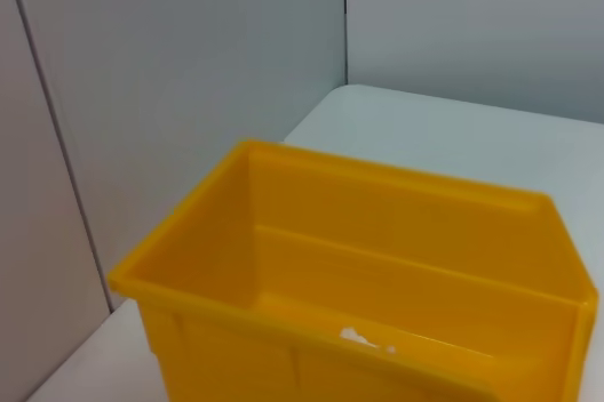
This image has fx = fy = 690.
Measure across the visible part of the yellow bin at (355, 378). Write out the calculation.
Physical size ≈ 24.1 cm
Opposite edges: (112, 270), (585, 361)
Size in pixels = √((585 - 112)² + (361 - 270)²) = 482 px
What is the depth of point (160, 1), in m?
0.459
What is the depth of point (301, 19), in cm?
65.5
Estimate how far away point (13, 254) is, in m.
0.390
